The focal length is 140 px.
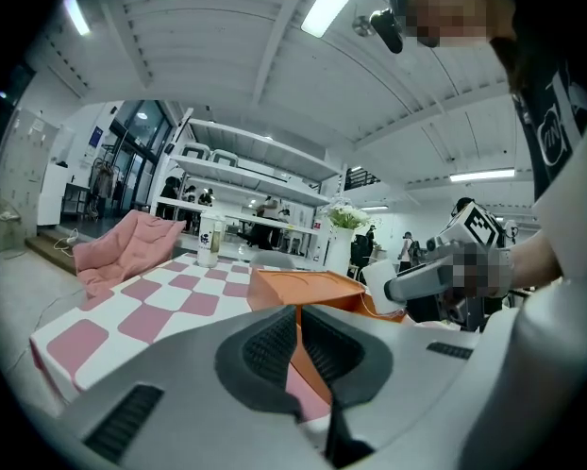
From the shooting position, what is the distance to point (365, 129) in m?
1.956

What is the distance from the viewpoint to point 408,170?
2599 millimetres

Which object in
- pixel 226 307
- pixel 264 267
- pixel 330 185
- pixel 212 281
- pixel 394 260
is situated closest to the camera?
pixel 226 307

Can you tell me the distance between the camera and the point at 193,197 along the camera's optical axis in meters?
1.492

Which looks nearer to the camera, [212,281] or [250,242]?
[212,281]

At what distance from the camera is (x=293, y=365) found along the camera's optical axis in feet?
0.490

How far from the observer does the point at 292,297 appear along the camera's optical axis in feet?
0.734

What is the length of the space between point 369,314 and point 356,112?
259.8 cm

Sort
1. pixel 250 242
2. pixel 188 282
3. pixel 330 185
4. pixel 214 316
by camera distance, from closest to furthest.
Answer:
1. pixel 214 316
2. pixel 188 282
3. pixel 330 185
4. pixel 250 242

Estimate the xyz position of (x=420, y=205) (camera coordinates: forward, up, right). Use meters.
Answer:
(3.695, 0.996, 4.168)

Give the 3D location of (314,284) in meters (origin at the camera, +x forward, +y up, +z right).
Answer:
(0.310, -0.112, 0.048)

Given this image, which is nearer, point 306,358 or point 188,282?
point 306,358

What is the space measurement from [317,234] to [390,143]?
2.272 metres

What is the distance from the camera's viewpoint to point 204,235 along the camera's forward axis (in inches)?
16.99

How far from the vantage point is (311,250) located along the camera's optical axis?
2136 mm

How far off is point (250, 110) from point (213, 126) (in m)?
1.057

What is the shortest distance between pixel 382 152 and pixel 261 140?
8.129 feet

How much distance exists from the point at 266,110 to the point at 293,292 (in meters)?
2.655

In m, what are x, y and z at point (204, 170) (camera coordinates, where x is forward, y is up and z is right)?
(1.332, 0.700, -0.967)

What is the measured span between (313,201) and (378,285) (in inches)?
74.14

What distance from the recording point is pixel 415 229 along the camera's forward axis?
3.841 meters

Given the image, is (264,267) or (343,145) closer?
(264,267)

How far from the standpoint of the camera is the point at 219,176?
61.14 inches
